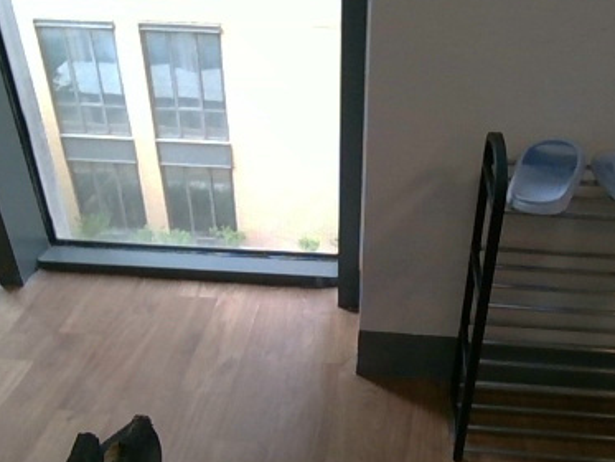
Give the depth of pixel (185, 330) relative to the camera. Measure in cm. 141.9 cm, roughly.
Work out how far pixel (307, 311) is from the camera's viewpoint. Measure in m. I'd estimate 1.465 m.
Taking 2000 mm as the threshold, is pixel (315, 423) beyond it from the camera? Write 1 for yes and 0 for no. 0
